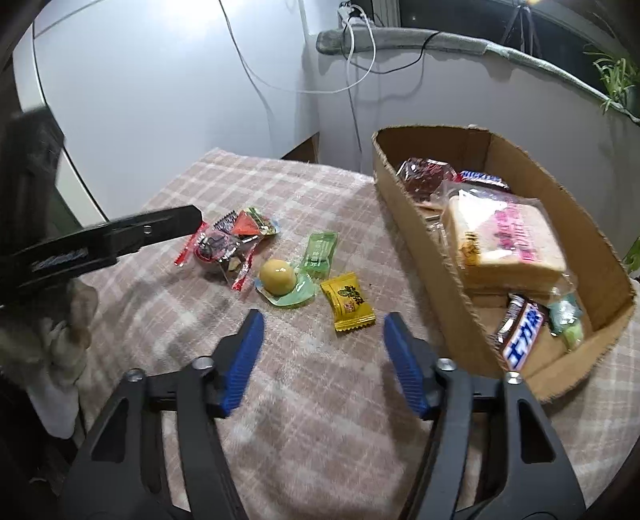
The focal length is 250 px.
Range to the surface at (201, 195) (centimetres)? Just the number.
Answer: 29.8
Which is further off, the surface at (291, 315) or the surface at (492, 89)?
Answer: surface at (492, 89)
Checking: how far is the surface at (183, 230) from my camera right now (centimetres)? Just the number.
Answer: 13.6
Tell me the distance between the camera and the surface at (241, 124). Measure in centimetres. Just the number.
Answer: 45.7
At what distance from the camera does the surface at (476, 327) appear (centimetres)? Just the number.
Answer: 8.7
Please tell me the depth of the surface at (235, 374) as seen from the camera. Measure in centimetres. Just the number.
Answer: 7.1
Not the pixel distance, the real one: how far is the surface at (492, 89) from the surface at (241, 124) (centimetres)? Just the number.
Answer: 56.1
